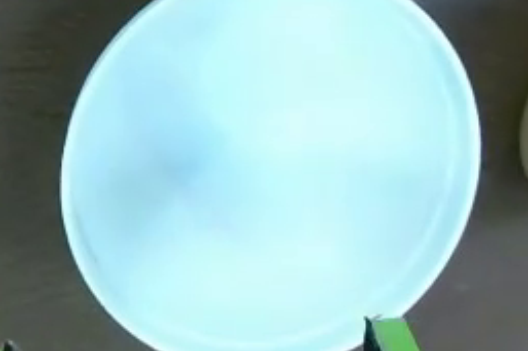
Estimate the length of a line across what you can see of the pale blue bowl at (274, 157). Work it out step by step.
True size: about 11.3 cm
Opposite edges: (89, 283), (448, 44)
Apparent size = sqrt((448 - 89)^2 + (283 - 44)^2) = 431 px
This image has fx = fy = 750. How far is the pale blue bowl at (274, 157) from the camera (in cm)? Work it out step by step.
Depth = focal length * true size / apparent size = 750 * 11.3 / 431 = 19.7 cm
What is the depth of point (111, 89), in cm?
18.4
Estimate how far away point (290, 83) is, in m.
0.201
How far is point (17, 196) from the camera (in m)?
0.238
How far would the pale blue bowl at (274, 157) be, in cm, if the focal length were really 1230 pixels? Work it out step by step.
Depth = focal length * true size / apparent size = 1230 * 11.3 / 431 = 32.2 cm
